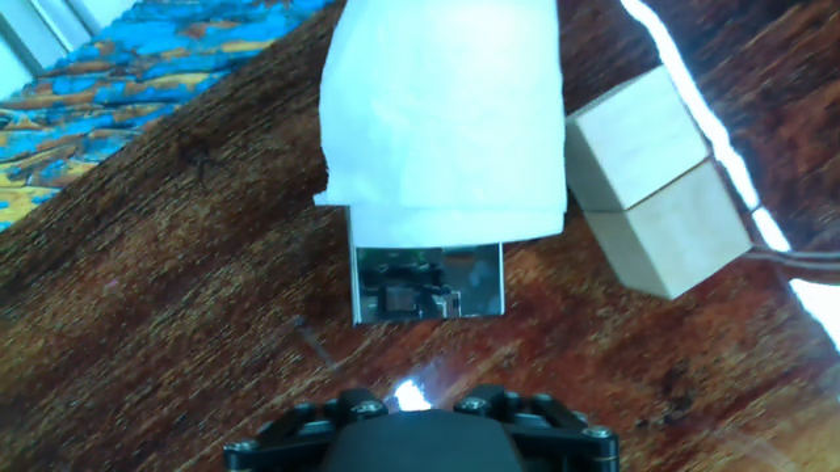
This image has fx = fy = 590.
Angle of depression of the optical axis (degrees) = 81
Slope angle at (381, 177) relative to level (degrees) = 48
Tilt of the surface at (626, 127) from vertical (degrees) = 89
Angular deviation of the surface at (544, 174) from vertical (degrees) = 55
